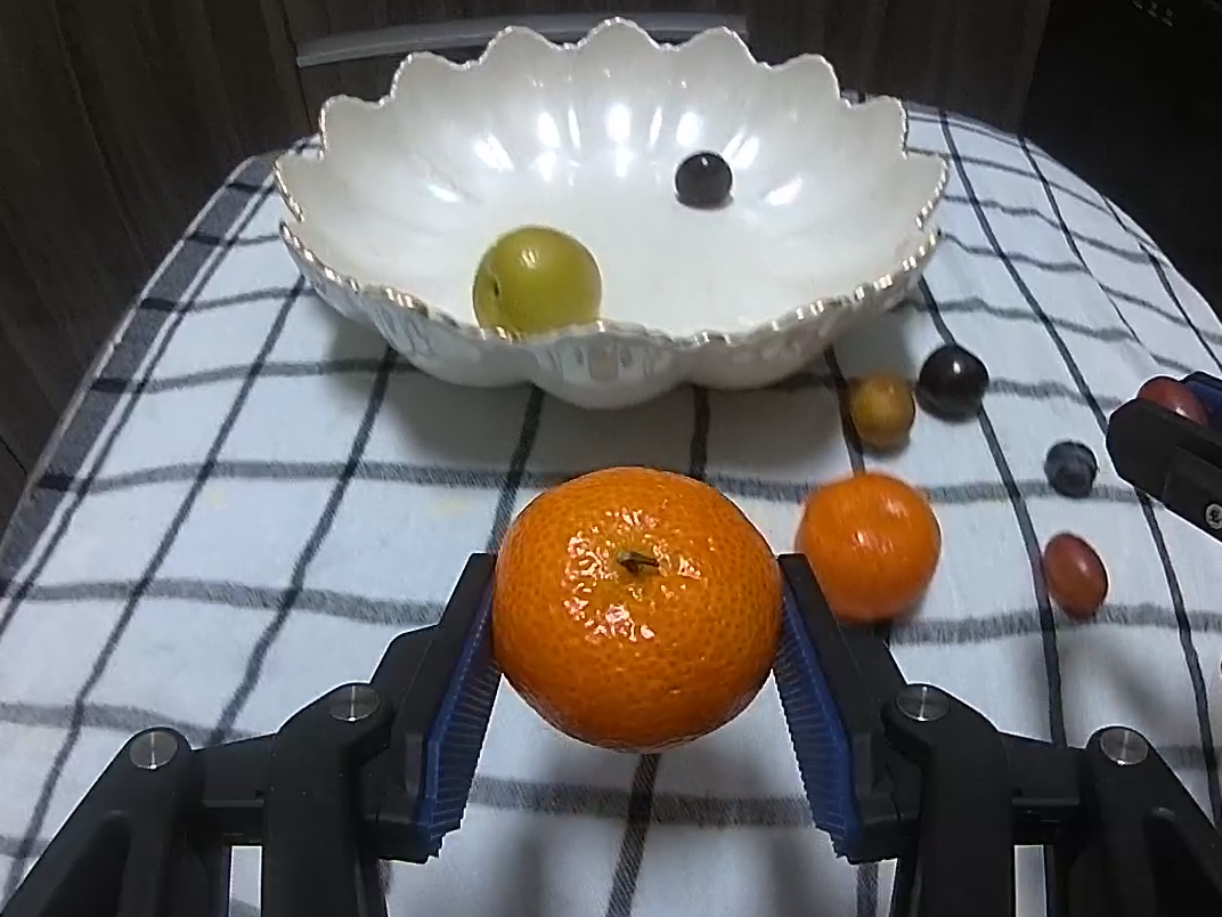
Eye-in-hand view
Moving the checked cloth @ 254,494 away from the photo's centre by pulling: which side is the puller on, left or right?
a) right
b) left
b
If the image were rotated 180 degrees, which side would the checked cloth @ 254,494 be on, left or right?
a) left
b) right
b
